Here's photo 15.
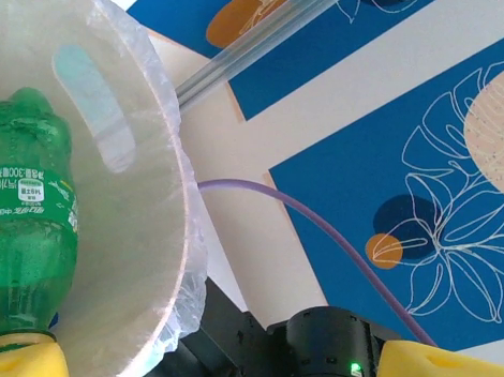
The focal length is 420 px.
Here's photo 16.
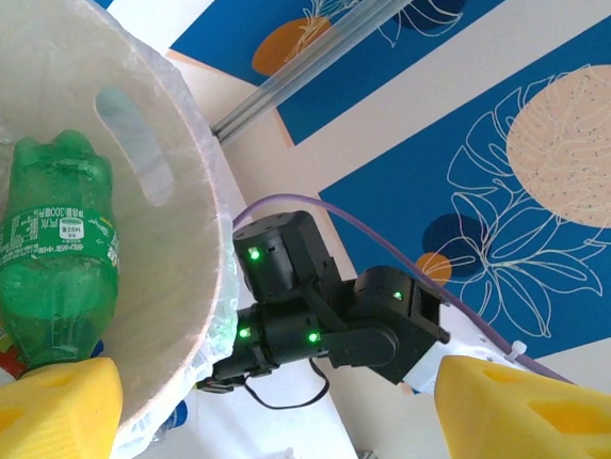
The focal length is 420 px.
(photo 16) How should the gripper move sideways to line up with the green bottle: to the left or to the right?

left

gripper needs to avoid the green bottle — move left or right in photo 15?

right

